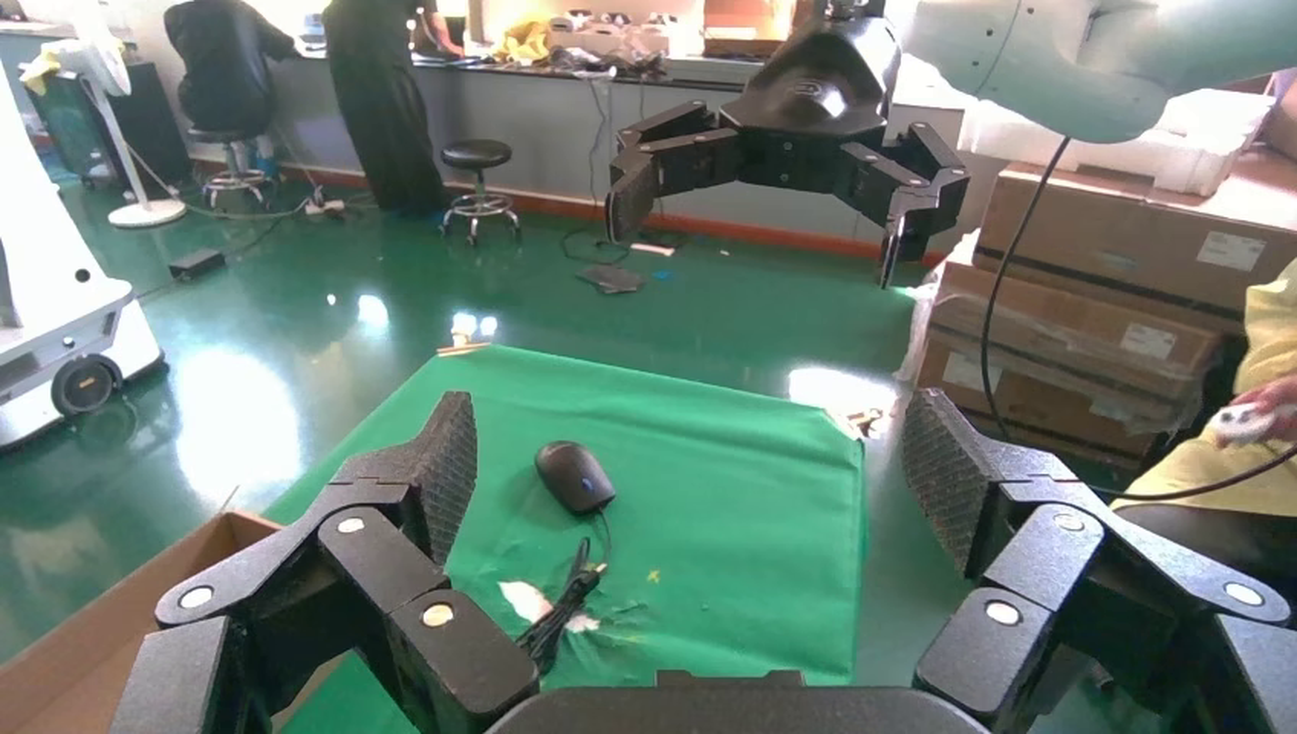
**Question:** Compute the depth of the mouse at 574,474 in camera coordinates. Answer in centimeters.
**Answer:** 69.5 cm

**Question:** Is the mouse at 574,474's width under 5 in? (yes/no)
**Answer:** yes

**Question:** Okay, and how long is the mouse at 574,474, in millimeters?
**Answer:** 94 mm

